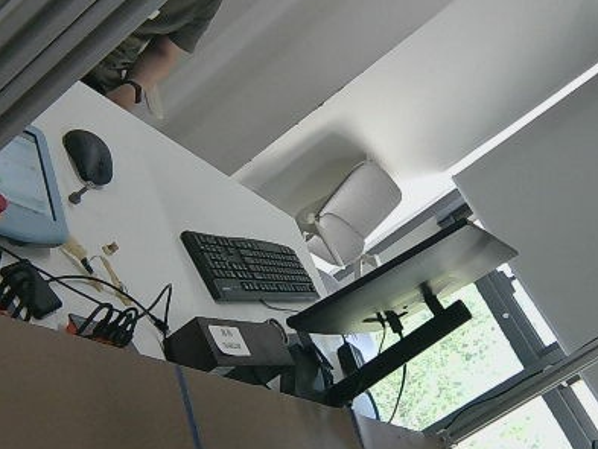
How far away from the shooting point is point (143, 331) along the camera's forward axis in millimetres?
1013

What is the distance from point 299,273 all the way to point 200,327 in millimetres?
603

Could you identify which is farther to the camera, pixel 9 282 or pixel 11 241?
pixel 11 241

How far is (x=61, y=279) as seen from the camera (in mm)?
936

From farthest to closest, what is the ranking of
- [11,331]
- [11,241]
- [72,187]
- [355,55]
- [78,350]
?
[355,55], [72,187], [11,241], [78,350], [11,331]

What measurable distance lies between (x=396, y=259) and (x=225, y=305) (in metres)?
0.37

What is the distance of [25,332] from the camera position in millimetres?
670

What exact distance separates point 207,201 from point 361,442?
1.998 ft

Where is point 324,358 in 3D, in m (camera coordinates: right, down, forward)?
(0.050, 0.256, 1.345)

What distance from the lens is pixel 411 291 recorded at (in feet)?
3.92

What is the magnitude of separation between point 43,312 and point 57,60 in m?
0.48

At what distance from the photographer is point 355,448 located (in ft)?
3.54

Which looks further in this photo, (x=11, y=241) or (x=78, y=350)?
(x=11, y=241)

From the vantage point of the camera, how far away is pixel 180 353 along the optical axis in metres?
1.01

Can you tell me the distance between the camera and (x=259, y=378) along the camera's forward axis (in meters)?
1.12

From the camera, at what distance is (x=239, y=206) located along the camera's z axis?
1603 mm

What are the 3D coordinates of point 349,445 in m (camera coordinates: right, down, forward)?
(0.077, 0.338, 1.070)

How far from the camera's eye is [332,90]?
2.40m

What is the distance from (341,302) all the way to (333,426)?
191 millimetres

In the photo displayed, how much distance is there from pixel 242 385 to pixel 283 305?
530mm

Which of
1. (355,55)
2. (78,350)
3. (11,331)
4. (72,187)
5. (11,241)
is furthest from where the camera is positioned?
(355,55)

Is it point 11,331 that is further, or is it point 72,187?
point 72,187

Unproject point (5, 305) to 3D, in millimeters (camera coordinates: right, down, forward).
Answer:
(-312, 86, 770)
